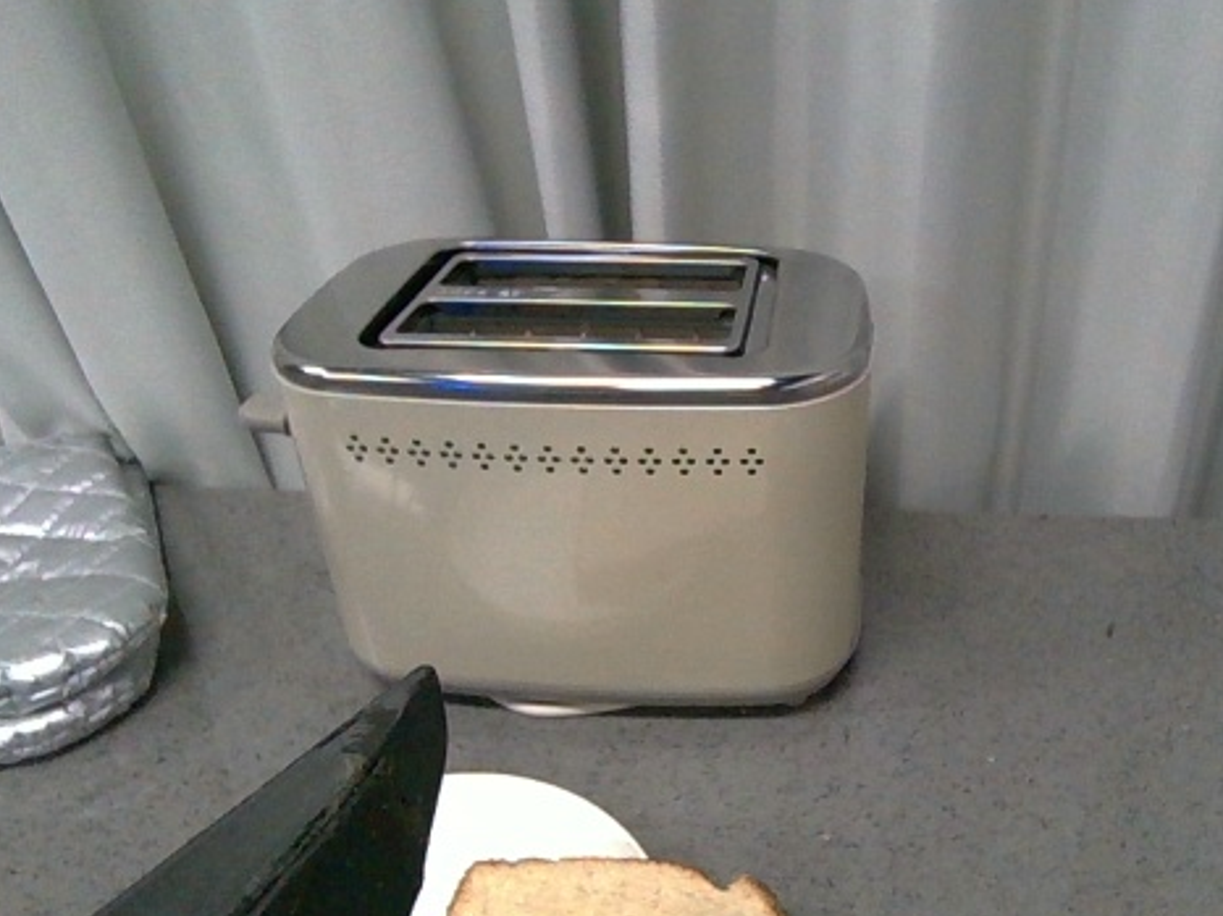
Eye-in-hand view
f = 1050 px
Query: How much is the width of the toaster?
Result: 233 mm
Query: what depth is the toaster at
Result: 410 mm
